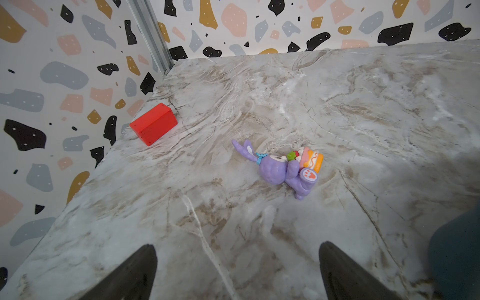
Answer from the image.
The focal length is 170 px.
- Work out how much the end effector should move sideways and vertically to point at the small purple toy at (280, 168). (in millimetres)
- 41 mm right, 4 mm up.
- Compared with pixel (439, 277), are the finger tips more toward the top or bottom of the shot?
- Top.
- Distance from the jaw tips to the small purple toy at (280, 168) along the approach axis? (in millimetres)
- 75 mm.
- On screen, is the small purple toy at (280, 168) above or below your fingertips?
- Above.
